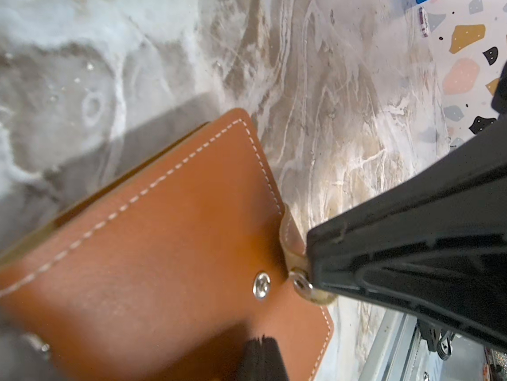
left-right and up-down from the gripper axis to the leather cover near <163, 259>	1.0 inches to the left, 1.5 inches up.
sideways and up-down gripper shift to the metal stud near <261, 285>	0.0 inches to the right, 0.6 inches up.
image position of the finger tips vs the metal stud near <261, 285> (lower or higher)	Lower.
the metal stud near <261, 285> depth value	3.9 inches.
